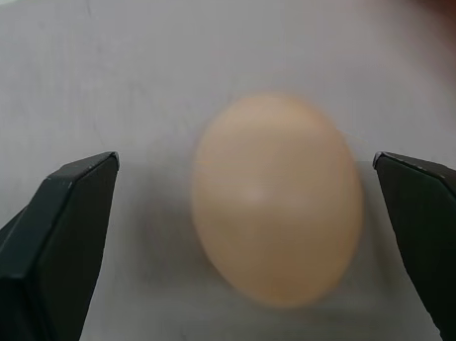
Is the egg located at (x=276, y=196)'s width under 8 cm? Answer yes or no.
yes

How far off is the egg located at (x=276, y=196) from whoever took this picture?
8.2 cm

